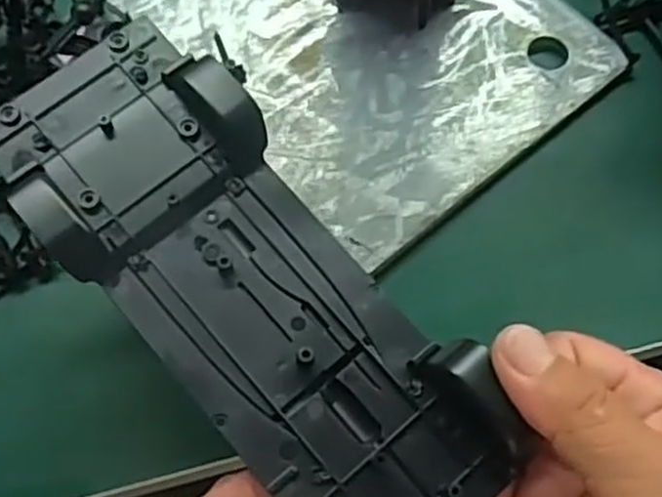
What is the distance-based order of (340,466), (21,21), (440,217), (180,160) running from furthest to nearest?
1. (21,21)
2. (440,217)
3. (180,160)
4. (340,466)

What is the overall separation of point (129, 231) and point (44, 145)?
0.04 m

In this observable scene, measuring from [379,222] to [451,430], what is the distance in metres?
0.11

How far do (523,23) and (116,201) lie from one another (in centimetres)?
21.5

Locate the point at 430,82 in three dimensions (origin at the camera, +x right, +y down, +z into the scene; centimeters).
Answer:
(4.4, -7.4, 34.6)

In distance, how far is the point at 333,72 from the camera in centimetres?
35.0

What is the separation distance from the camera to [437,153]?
33.0 cm

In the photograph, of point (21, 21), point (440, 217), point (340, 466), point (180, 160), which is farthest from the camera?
point (21, 21)

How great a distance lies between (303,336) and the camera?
239 mm

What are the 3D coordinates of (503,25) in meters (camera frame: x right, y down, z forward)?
(0.079, -0.102, 0.357)

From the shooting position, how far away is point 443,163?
327 millimetres

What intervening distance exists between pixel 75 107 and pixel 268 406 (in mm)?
118

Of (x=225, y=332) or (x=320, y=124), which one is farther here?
(x=320, y=124)

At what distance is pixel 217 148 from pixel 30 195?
6.0 centimetres

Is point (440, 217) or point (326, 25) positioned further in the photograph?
point (326, 25)

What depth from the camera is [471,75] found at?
347mm

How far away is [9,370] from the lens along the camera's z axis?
0.998 ft

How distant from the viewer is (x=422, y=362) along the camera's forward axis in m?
0.23

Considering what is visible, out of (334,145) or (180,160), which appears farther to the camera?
(334,145)

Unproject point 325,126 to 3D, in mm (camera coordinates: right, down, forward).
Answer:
(-2, -54, 338)

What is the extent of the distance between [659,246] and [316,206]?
0.14 m

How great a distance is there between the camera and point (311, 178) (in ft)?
1.07

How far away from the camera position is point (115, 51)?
10.24 inches
